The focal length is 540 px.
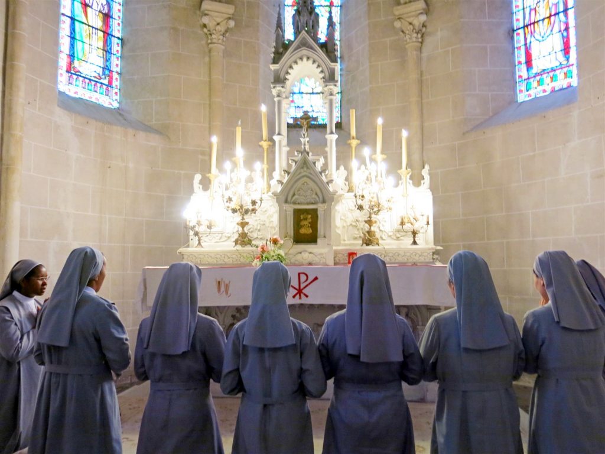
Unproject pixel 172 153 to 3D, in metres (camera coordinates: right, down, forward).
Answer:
(-2.19, -1.24, 9.15)

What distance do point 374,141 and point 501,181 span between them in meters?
2.35

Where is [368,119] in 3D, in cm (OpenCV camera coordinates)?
(120, -194, 978)

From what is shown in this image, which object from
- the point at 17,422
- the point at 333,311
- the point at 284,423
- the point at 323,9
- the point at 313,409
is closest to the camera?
the point at 284,423

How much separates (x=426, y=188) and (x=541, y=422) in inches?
171

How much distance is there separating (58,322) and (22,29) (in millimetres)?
5455

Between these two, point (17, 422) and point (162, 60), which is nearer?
point (17, 422)

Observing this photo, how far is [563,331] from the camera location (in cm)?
306

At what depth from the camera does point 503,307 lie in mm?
8281

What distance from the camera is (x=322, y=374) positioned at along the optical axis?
9.85ft

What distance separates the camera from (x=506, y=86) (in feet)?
29.7

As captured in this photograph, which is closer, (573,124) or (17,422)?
(17,422)

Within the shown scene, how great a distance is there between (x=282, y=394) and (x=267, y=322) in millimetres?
419

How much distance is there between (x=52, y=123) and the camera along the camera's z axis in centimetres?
755

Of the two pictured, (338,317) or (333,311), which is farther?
(333,311)

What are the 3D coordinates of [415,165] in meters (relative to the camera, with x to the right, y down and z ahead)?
(1.91, -1.03, 9.17)

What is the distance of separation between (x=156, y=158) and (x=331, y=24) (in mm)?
3607

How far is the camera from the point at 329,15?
7582 mm

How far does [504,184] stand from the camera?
837cm

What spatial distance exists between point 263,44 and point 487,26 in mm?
3931

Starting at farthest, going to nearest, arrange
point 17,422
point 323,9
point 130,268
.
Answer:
1. point 323,9
2. point 130,268
3. point 17,422

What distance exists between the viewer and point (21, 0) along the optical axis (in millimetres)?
7059

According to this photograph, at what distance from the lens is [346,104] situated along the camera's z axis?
10.4 meters
